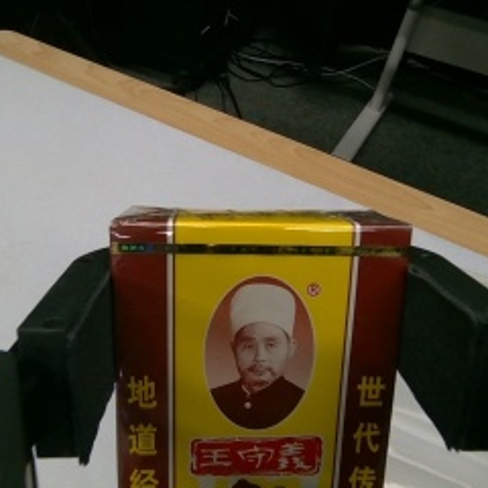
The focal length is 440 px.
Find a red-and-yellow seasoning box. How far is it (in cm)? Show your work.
Position in the image: (257, 293)
Opposite edges: (116, 347), (397, 347)
Size in the image = 397 − 116 = 281 px
True size ≈ 5.6 cm
Depth = focal length × true size ÷ size in the image = 440 × 5.6 ÷ 281 = 8.8 cm
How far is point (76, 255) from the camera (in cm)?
30.8
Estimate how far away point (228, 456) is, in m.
0.091
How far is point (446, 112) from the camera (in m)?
1.638
